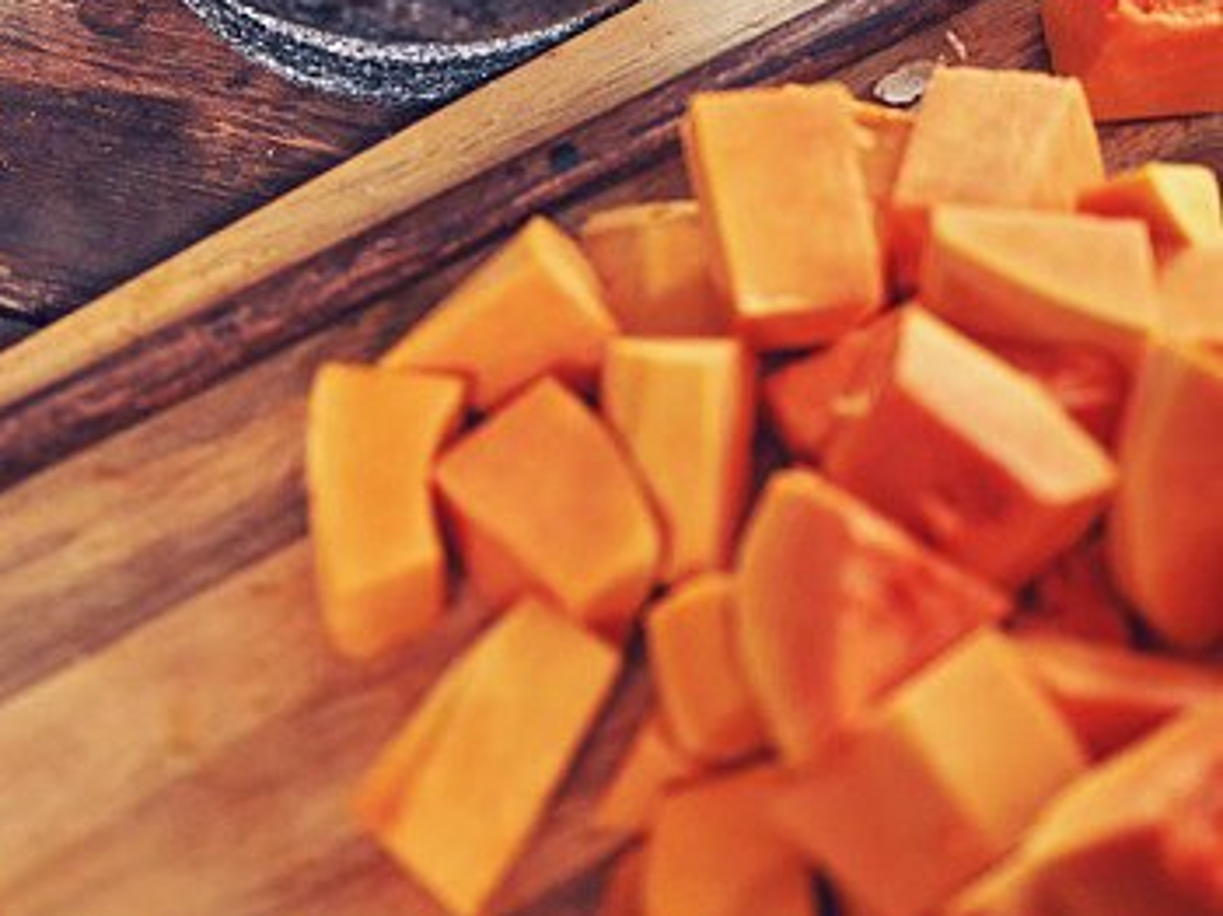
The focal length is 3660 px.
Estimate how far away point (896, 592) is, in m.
0.52
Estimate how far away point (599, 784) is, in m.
0.55
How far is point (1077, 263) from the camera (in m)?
0.55
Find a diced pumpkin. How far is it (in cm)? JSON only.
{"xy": [487, 753], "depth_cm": 53.6}
